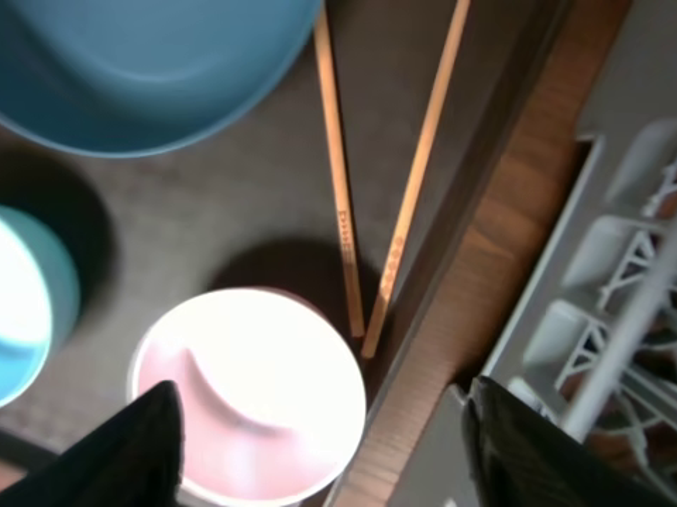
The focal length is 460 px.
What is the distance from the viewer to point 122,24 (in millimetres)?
239

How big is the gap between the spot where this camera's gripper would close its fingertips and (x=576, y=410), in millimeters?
122

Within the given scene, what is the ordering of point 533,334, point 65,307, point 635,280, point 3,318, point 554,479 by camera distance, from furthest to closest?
point 3,318 → point 65,307 → point 533,334 → point 635,280 → point 554,479

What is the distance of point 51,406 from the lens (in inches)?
11.23

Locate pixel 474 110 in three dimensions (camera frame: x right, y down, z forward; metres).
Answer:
(0.071, -0.075, 0.244)

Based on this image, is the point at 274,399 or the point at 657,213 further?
the point at 274,399

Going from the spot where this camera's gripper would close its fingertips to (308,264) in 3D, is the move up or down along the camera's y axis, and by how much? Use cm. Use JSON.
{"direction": "up", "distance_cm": 2.8}

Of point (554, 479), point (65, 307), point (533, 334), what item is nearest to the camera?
point (554, 479)

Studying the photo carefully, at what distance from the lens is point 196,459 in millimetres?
244

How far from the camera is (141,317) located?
0.272 m

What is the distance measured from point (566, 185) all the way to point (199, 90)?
204 millimetres

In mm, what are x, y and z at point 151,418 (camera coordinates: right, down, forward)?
(-32, 28, 77)

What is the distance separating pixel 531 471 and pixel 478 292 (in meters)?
0.198

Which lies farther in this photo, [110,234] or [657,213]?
[110,234]

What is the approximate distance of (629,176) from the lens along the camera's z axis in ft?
0.636

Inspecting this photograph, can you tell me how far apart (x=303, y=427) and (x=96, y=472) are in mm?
207

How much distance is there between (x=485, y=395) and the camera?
8.8cm

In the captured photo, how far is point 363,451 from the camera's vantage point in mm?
286

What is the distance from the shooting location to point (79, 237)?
0.864ft

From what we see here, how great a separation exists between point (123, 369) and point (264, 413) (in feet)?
0.315

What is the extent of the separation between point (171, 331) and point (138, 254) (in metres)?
0.058

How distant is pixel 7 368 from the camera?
10.41 inches

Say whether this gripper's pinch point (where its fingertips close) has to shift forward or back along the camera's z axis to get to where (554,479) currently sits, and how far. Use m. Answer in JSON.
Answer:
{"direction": "back", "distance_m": 0.030}

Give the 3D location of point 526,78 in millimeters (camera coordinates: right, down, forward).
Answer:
(97, -91, 240)

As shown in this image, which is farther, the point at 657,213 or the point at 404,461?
the point at 404,461

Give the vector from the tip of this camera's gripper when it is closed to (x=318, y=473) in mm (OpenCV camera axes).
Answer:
(-6, 80, 141)

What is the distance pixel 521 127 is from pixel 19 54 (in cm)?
26.7
